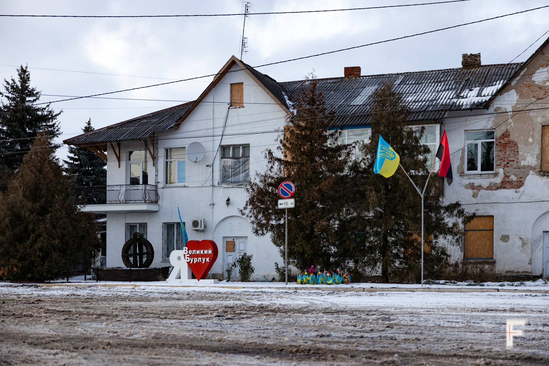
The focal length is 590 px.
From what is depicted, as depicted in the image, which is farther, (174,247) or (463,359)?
(174,247)

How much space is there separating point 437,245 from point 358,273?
2888 millimetres

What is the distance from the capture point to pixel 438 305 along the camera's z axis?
12.1m

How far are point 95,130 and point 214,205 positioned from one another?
7448 mm

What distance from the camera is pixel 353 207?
19266mm

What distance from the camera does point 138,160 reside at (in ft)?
92.6

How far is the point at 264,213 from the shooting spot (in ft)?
63.9

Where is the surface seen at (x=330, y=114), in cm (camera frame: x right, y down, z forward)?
(195, -238, 2047)

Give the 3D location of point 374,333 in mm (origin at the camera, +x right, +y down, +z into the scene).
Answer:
(1479, 2231, 8688)

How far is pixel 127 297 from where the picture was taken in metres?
14.7

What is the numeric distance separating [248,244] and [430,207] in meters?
9.71

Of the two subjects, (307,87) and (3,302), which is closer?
(3,302)

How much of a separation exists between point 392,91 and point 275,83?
971 centimetres

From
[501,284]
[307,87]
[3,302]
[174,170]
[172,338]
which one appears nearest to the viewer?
[172,338]

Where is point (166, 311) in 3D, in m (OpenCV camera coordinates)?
(-2.09, 2.50, 11.35)

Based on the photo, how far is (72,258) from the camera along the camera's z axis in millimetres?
22344

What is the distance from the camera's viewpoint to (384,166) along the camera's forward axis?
17.9 meters

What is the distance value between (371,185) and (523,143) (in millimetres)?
7585

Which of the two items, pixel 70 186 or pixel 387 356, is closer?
pixel 387 356

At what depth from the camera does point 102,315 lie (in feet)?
35.5

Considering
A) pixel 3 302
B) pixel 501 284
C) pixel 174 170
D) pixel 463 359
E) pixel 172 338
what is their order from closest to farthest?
pixel 463 359 < pixel 172 338 < pixel 3 302 < pixel 501 284 < pixel 174 170

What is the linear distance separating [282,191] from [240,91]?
985 cm

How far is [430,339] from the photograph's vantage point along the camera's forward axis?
811 centimetres
